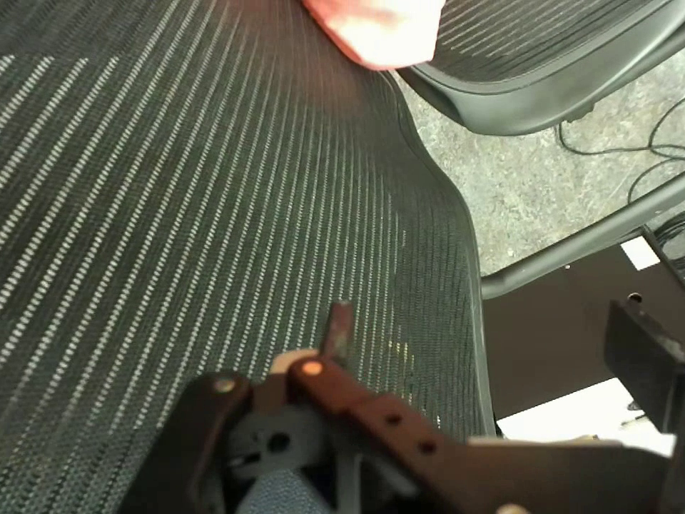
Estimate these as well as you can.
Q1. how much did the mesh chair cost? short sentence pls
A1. I can't tell the chair's price from the photo.

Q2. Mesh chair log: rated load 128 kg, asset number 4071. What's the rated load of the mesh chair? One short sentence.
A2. The mesh chair's rated load is 128 kg.

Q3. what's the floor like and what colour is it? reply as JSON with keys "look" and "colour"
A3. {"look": "mottled", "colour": "grey"}

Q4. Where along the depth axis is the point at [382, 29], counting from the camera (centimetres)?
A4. It's 49.2 cm away.

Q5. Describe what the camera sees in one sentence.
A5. A dark gripper is over a black mesh chair seat, with a pinkish-red item at the top, part of another mesh chair beside it, and cables on a mottled grey floor.

